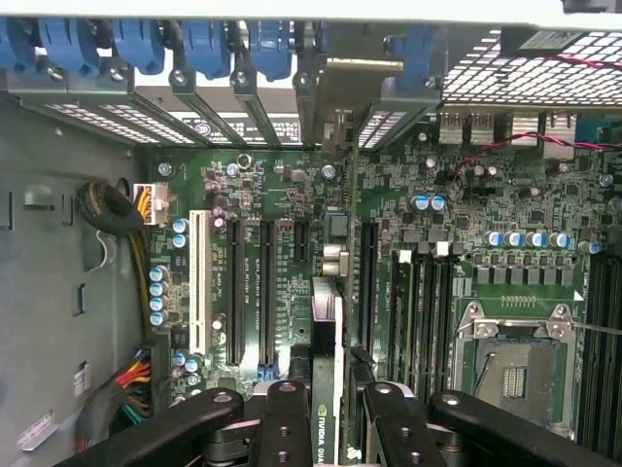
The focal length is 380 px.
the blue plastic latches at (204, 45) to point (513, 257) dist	0.21 metres
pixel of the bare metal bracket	(339, 92)
